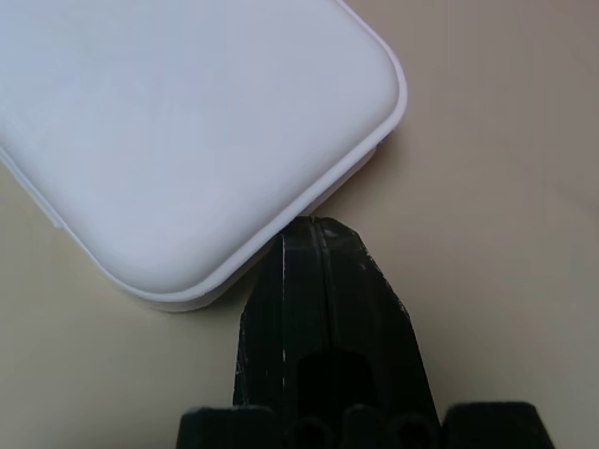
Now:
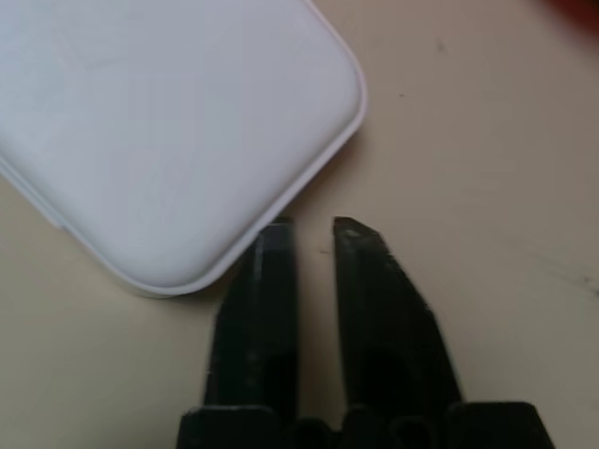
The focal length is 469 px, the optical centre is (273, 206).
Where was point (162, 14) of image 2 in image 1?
out of view
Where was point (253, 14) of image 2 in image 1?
out of view
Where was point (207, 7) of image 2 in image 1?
out of view
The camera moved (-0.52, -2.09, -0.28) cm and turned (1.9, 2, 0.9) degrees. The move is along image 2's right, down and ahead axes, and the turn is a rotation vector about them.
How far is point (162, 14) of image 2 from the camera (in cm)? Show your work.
In image 1: out of view, so can't triangulate
Depth: about 12.6 cm
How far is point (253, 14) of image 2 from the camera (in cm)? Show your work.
In image 1: out of view, so can't triangulate
Depth: about 13.4 cm
